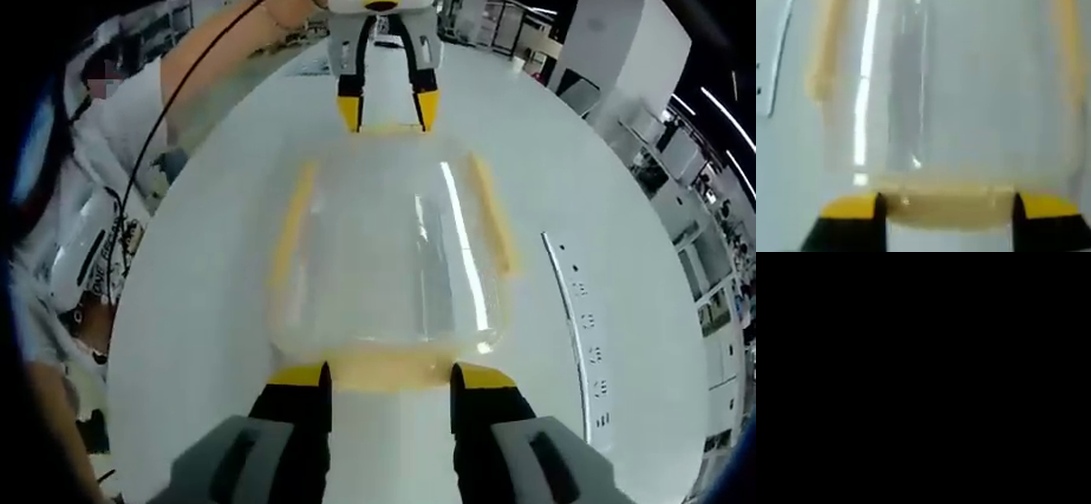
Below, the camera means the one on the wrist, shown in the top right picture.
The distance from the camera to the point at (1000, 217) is 11.5 cm.
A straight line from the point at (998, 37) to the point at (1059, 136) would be 9.7 cm long.
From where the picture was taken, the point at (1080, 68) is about 18.8 cm away.
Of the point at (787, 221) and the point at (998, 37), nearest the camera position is the point at (998, 37).
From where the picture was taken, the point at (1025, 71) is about 19.8 cm away.
